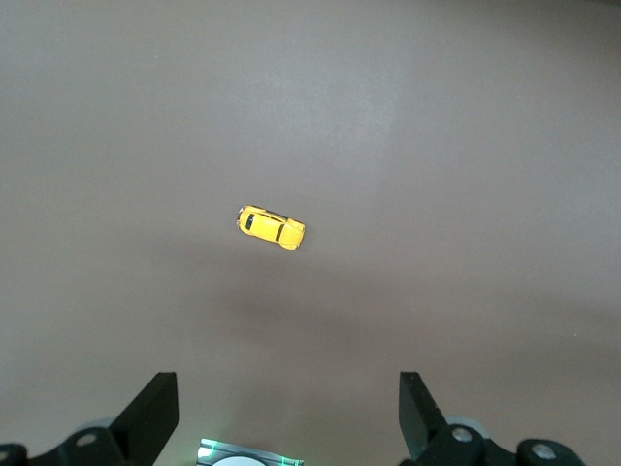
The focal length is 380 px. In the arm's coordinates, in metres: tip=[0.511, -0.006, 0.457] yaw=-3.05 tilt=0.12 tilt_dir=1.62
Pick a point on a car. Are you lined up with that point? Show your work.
Car: pixel (257, 222)
Where the gripper would land: (308, 216)
Error right in the picture: about -0.078 m
Error up in the picture: about -0.002 m
Picture right, in the arm's axes = (cos(yaw), sin(yaw)) = (cos(-3.05), sin(-3.05)) = (-0.996, -0.091)
Picture up, in the arm's axes = (-sin(yaw), cos(yaw)) = (0.091, -0.996)
Move = error right * picture right + error up * picture up = -0.078 * (-0.996, -0.091) + (-0.002) * (0.091, -0.996) = (0.078, 0.009) m
Goal = tip + move = (0.511, -0.006) + (0.078, 0.009) = (0.589, 0.003) m
Length of the move = sqrt(0.078^2 + 0.009^2) = 0.079 m
Lined up (within 0.02 m)? 0.079 >= 0.02, so no
